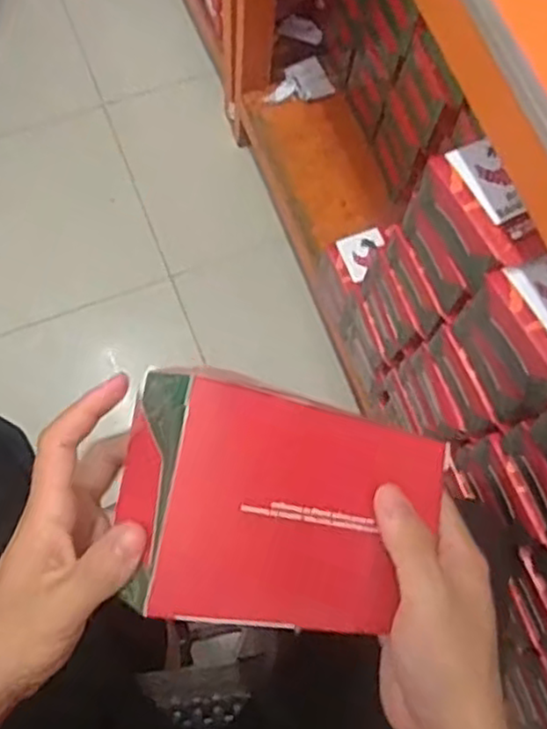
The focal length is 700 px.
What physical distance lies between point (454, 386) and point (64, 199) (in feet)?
3.00

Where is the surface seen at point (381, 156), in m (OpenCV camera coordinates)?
(0.179, -0.346, 1.164)

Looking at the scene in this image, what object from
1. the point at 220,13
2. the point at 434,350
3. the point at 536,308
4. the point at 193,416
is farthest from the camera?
the point at 220,13

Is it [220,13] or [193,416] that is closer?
[193,416]

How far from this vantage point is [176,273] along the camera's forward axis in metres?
1.28

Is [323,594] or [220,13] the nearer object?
[323,594]

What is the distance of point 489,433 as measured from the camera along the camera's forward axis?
687 mm

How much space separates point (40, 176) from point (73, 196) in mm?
79

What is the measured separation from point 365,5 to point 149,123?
0.51 metres

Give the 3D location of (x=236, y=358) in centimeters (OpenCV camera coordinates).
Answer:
(-6.5, -1.2, 121.7)

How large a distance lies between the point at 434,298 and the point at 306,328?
0.55 m

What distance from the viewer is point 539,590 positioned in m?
0.71

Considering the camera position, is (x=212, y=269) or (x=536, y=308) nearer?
(x=536, y=308)

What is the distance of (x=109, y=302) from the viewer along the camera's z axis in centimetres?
126.5

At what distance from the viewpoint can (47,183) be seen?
134.2 cm

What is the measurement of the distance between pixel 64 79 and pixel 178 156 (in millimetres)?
282

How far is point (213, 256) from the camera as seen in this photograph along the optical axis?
129.5cm

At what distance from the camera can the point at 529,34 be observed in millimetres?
577

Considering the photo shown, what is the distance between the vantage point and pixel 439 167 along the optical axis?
0.62 m

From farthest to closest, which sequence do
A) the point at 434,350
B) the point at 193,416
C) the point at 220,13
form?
1. the point at 220,13
2. the point at 434,350
3. the point at 193,416

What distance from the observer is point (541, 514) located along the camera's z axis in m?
0.65

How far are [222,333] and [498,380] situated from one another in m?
0.67

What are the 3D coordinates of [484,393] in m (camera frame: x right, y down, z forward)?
(0.203, 0.027, 0.676)
